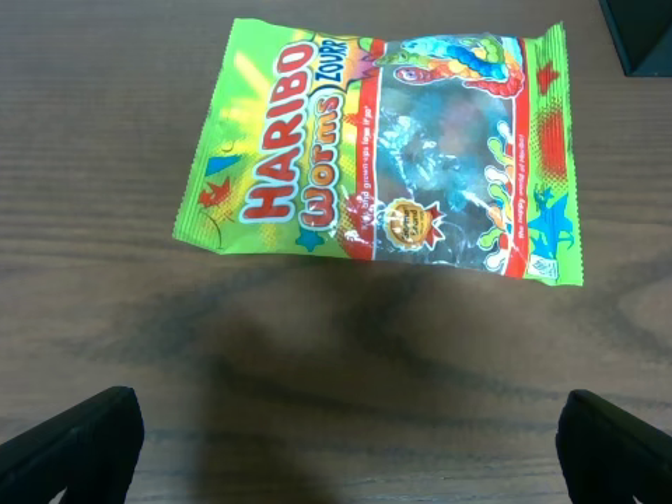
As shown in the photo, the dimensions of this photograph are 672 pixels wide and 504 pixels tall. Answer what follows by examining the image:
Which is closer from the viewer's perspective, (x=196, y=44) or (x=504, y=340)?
(x=504, y=340)

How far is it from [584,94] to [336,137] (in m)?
0.15

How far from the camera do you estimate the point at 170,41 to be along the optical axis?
26.5cm

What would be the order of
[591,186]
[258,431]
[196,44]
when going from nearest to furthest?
1. [258,431]
2. [591,186]
3. [196,44]

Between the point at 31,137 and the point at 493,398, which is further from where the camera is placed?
the point at 31,137

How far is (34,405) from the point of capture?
7.37 inches

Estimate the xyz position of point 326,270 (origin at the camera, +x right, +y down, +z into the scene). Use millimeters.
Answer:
(-4, 9, 212)

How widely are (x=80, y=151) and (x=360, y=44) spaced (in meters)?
0.16

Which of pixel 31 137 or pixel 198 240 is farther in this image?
pixel 31 137

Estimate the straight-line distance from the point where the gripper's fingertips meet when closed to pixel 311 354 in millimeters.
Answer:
103

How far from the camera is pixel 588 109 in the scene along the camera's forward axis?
251 mm

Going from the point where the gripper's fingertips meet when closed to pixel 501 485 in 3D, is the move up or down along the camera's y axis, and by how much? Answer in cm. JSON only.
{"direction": "down", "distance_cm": 5.9}

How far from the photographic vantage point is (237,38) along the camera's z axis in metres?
0.25

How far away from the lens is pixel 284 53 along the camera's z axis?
0.805ft

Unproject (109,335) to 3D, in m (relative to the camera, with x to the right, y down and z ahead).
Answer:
(-0.098, 0.036, 0.199)

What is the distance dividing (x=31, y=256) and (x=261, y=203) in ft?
0.36

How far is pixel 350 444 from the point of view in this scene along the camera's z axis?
0.18 meters

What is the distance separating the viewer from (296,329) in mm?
201

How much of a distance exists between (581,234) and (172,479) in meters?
0.21

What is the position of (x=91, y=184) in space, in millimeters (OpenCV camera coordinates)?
(-121, -34, 227)

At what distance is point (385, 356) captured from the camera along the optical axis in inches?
7.77

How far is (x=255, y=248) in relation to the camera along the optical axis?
0.20 m

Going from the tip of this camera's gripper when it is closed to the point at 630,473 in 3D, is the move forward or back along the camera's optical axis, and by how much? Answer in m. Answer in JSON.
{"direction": "back", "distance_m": 0.025}

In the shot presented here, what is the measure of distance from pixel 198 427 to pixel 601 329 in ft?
0.59

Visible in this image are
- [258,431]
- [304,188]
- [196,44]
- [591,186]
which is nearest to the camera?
[258,431]

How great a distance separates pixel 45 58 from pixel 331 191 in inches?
7.47

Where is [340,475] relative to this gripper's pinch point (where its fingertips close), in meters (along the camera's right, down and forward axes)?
(0.001, 0.055, 0.084)
